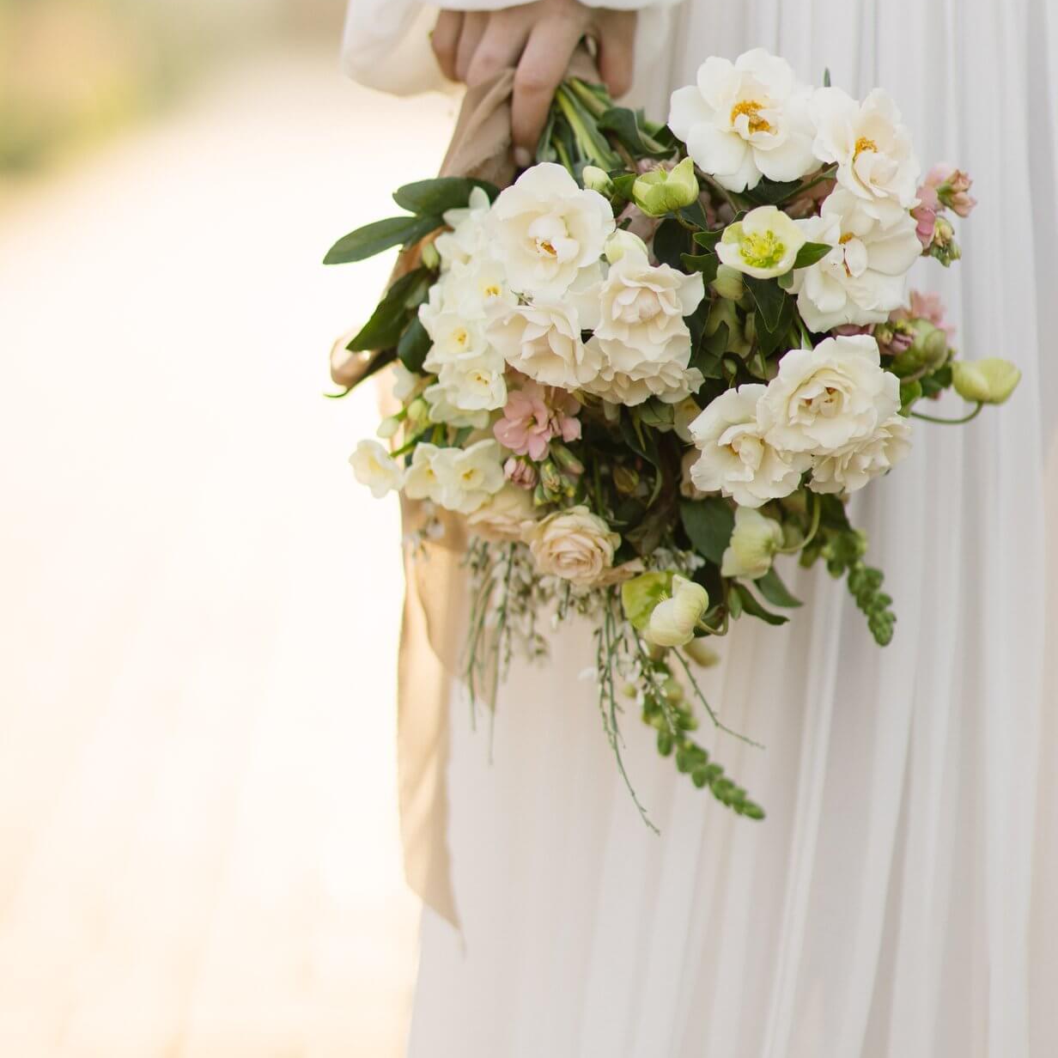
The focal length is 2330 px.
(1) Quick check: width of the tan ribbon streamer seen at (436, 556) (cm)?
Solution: 2.7cm
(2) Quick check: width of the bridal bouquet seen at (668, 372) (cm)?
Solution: 29.2cm
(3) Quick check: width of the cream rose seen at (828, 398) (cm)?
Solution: 6.1cm
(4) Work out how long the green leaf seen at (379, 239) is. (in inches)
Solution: 2.3in
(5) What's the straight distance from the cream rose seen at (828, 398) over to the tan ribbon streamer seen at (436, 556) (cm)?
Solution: 28.1cm
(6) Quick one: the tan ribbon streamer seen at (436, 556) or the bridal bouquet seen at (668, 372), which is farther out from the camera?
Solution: the tan ribbon streamer
